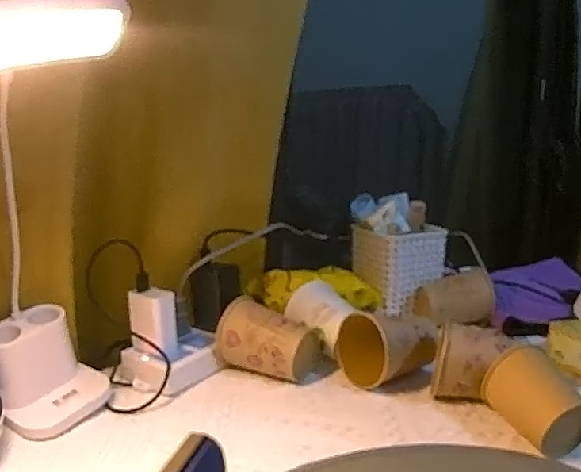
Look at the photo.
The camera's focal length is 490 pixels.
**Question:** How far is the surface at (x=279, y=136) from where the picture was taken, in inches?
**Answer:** 21.5 inches

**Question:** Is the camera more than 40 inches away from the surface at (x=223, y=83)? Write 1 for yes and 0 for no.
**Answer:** 0

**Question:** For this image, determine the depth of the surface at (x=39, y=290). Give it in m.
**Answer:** 0.413 meters

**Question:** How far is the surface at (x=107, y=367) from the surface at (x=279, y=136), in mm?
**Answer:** 309 millimeters

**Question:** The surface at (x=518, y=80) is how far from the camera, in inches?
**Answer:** 44.9 inches

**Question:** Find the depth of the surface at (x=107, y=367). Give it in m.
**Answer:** 0.467 meters

